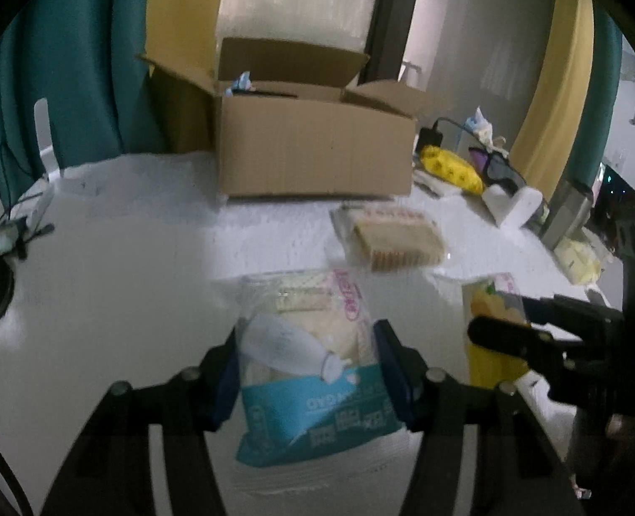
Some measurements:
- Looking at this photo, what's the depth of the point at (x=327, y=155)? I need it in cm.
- 28 centimeters
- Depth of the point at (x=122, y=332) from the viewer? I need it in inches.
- 6 inches
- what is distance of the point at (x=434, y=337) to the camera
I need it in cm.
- 20 centimeters
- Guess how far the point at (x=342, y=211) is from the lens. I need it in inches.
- 12 inches
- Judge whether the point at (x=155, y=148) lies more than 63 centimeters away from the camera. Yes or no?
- no
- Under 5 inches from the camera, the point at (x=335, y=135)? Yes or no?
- no
